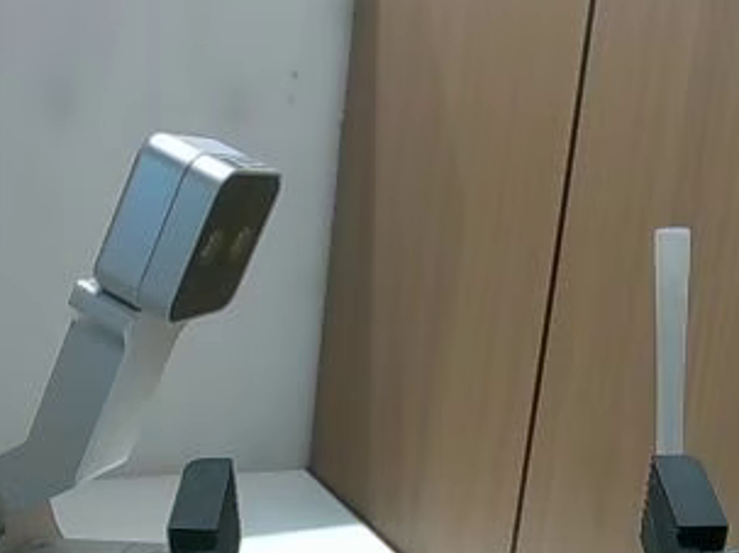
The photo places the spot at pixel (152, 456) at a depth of 35.3 inches.
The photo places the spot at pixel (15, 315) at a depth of 32.5 inches.
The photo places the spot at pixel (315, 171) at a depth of 35.3 inches.
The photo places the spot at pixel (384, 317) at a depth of 31.8 inches.
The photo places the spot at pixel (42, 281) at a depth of 32.6 inches.
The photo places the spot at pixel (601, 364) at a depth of 22.0 inches.
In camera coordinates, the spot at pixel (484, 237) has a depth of 26.4 inches.
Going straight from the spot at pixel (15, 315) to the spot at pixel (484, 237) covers 16.4 inches.
